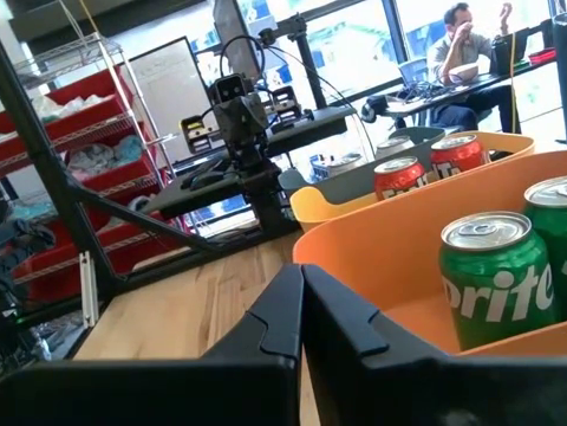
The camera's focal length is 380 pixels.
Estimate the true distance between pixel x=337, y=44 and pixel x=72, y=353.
3.611 m
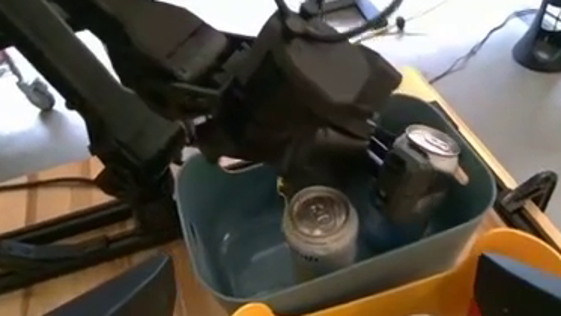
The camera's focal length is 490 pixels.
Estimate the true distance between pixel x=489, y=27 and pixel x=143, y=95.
2.249 m
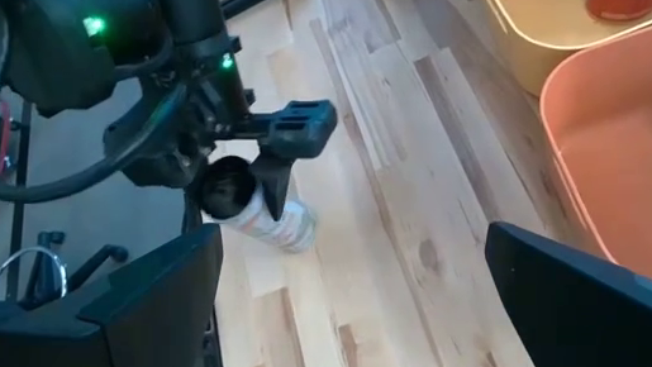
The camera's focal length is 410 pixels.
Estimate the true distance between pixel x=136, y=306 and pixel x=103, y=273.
1.900 m
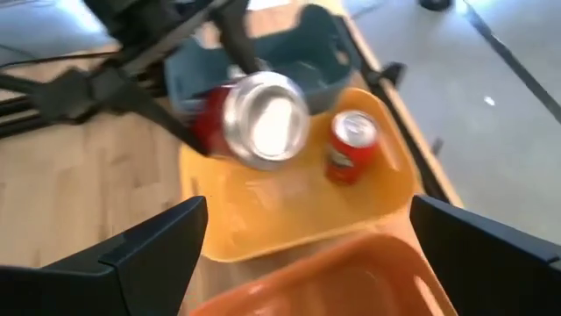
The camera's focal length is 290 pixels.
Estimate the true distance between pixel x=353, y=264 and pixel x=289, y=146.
0.272 m
